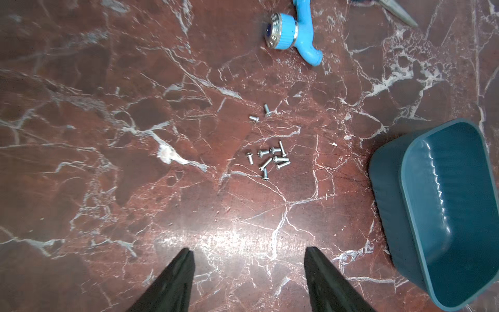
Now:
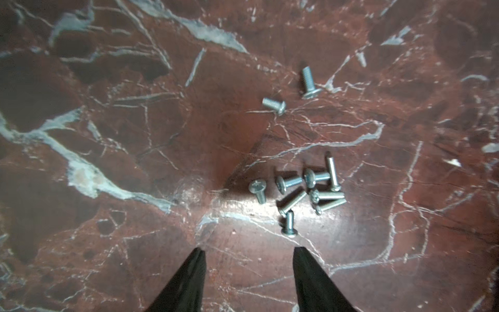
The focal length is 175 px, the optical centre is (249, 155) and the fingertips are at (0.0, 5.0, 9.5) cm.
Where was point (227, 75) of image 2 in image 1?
[235, 107]
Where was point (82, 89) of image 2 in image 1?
[173, 112]
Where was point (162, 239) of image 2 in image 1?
[201, 187]
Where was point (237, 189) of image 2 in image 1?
[239, 158]
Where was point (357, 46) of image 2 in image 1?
[284, 97]
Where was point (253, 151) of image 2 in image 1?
[246, 139]
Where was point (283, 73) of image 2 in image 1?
[256, 106]
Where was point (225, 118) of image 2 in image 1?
[234, 124]
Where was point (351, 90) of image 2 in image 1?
[284, 113]
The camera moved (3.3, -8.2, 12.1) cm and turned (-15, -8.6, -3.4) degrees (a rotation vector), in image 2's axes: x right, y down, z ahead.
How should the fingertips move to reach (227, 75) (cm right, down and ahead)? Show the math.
Match in image 1: (235, 107)
Lens distortion: small
Without the rotation = (235, 107) rotated by (15, 8.6, 3.4) degrees = (266, 52)
Disparity in x = 266 - 227 = 39 px
Pixels from centre = 266 - 249 = 17 px
Depth = (focal length × move right - pixels from centre × move ahead) / disparity = (175 × 3.3 - 17 × 12.1) / 39 = (577.5 - 205.7) / 39 = 371.8 / 39 = 9.5 cm
Right of the camera ≈ -1.2 cm
Down from the camera ≈ -4.1 cm
Offset = (right, down, depth) - fingertips = (-1.2, -4.1, 9.5) - (0.0, 5.0, 9.5) = (-1.2, -9.1, 0.0) cm
Between the fingers? no
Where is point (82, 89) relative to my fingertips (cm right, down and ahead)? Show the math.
Match in image 1: (173, 112)
Lens distortion: small
Without the rotation = (173, 112) rotated by (15, 8.6, 3.4) degrees = (200, 59)
Disparity in x = 200 - 82 = 118 px
Pixels from centre = 200 - 249 = -49 px
Depth = (focal length × move right - pixels from centre × move ahead) / disparity = (175 × 3.3 - (-49) × 12.1) / 118 = (577.5 - (-592.9)) / 118 = 1170.4 / 118 = 9.9 cm
Right of the camera = (x - centre x) × depth / focal length = (82 - 249) × 9.9 / 175 = -9.4 cm
Down from the camera = (y - centre y) × depth / focal length = (89 - 155) × 9.9 / 175 = -3.7 cm
Offset = (right, down, depth) - fingertips = (-9.4, -3.7, 9.9) - (0.0, 5.0, 9.5) = (-9.4, -8.7, 0.4) cm
Between the fingers? no
